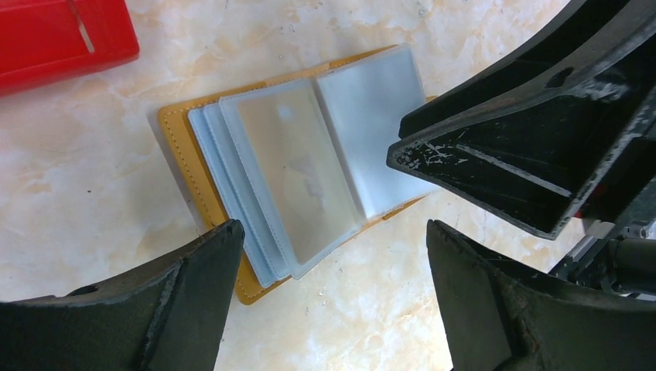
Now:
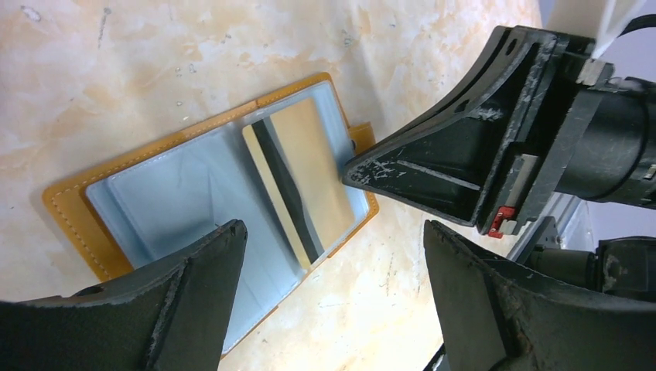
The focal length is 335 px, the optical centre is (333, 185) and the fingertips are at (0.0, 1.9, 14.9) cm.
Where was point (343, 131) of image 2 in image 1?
[420, 94]
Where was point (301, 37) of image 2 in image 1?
[380, 6]
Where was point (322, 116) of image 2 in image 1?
[400, 78]
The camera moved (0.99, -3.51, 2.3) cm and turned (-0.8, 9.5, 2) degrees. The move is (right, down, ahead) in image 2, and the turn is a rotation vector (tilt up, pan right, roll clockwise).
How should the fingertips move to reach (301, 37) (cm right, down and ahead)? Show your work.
Same point in image 1: (380, 6)
Lens distortion: small
Corrected for the turn = (380, 6) rotated by (0.8, -9.5, -2) degrees = (318, 1)
Shift in y = 1 − 37 = -36 px
Pixels from centre = 1 − 185 = -184 px
Depth = (focal length × move down − pixels from centre × move ahead) / shift = (335 × (-3.51) − (-184) × 2.3) / (-36) = (-1175.85 − (-423.2)) / (-36) = -752.65 / (-36) = 20.9 cm
Right of the camera = (x − centre x) × depth / focal length = (301 − 333) × 20.9 / 335 = -2.0 cm
Down from the camera = (y − centre y) × depth / focal length = (37 − 185) × 20.9 / 335 = -9.2 cm
From the fingertips = (right, down, depth) − fingertips = (-2.0, -9.2, 20.9) − (0.0, 1.9, 14.9) = (-2.0, -11.1, 6.0) cm
If I closed now, would that point be between the fingertips? no
